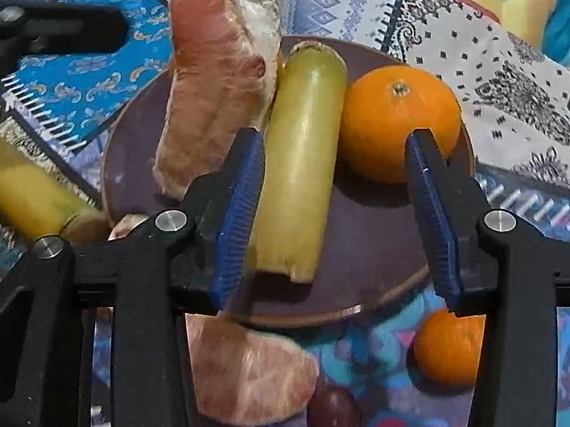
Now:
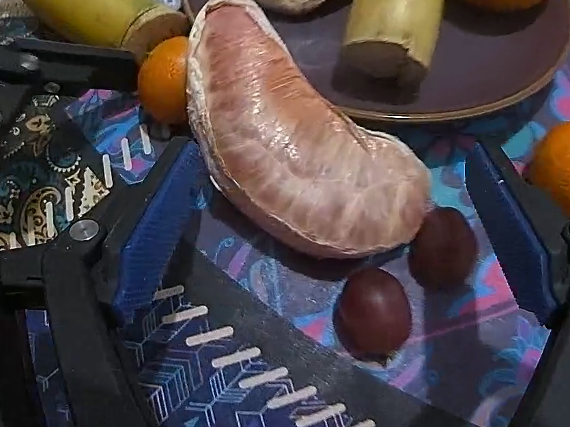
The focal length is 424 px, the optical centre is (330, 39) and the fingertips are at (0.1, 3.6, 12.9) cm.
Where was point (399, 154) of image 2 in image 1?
[285, 353]
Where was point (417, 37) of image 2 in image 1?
[299, 262]
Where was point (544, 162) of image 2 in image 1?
[422, 348]
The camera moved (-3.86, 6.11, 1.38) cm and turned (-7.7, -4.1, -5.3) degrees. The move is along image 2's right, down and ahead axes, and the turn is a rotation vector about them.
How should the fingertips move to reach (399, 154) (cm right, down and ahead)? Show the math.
Match in image 1: (285, 353)
Lens distortion: too large to triangulate
Depth by eye ≈ 12.6 cm
Right of the camera = (x - centre x) · depth / focal length = (399 - 330) · 12.6 / 424 = 2.1 cm
Down from the camera = (y - centre y) · depth / focal length = (154 - 39) · 12.6 / 424 = 3.4 cm
From the fingertips = (right, down, depth) - fingertips = (2.1, 3.4, 12.6) - (0.1, 3.6, 12.9) = (2.0, -0.2, -0.3) cm
If I closed now, would that point be between the fingertips? maybe
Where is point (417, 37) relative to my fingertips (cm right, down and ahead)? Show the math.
Match in image 1: (299, 262)
Lens distortion: too large to triangulate
Depth by eye ≈ 13.8 cm
Right of the camera = (x - centre x) · depth / focal length = (417 - 330) · 13.8 / 424 = 2.8 cm
Down from the camera = (y - centre y) · depth / focal length = (37 - 39) · 13.8 / 424 = -0.1 cm
From the fingertips = (right, down, depth) - fingertips = (2.8, -0.1, 13.8) - (0.1, 3.6, 12.9) = (2.7, -3.7, 0.9) cm
If I closed now, would that point be between the fingertips? no
